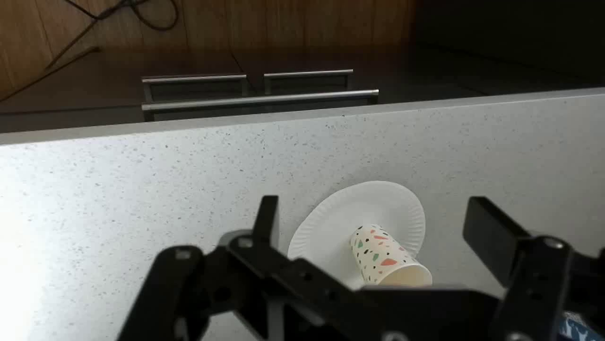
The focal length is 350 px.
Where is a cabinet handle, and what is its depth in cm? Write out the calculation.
Position in the image: (175, 105)
Opposite edges: (143, 112), (378, 93)
Span in pixels = sqrt((378 - 143)^2 + (112 - 93)^2) = 236 px
Physical span: about 32.2 cm
Distance from the camera = focal length * physical span / span in pixels = 350 * 32.2 / 236 = 47.8 cm
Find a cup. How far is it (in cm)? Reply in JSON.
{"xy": [387, 264], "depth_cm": 44.0}
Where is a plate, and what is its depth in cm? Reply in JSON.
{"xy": [379, 202], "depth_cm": 50.8}
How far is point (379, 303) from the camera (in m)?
0.090
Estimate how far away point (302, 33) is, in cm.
133.3
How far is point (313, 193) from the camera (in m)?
0.470
